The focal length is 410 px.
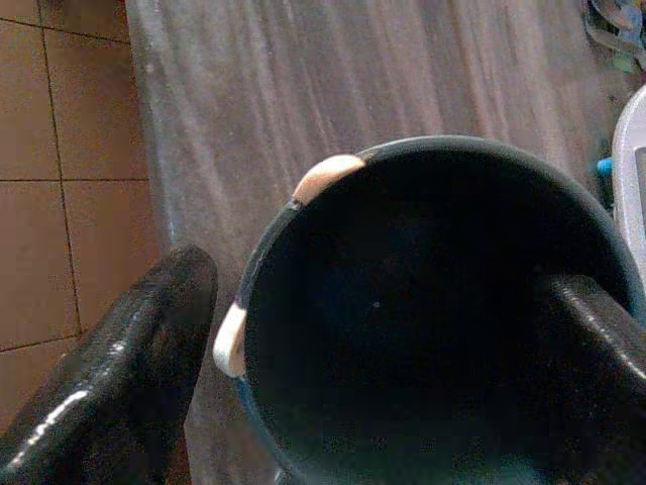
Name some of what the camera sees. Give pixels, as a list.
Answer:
- dark cup (423,303)

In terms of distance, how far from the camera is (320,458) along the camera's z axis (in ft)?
0.28

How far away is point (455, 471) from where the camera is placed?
0.288 ft

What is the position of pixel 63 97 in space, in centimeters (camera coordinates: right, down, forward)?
(-47.6, -25.5, 73.1)

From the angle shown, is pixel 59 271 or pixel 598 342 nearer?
pixel 598 342

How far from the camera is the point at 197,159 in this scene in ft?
0.47

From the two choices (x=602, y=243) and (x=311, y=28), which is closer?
(x=602, y=243)

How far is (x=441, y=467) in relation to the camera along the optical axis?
90mm

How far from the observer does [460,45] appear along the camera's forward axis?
24.2 cm

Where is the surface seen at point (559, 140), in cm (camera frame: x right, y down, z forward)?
(18.8, -7.6, 31.6)

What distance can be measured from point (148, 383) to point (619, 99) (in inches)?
19.45

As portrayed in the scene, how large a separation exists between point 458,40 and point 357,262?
0.18 m

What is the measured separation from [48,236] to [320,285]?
0.75 metres

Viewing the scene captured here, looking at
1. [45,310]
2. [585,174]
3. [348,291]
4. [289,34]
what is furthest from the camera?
[45,310]

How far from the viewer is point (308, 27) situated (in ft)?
0.58

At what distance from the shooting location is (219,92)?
150 mm

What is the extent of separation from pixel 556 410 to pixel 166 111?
0.466 feet

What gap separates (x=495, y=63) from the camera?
26.5 cm
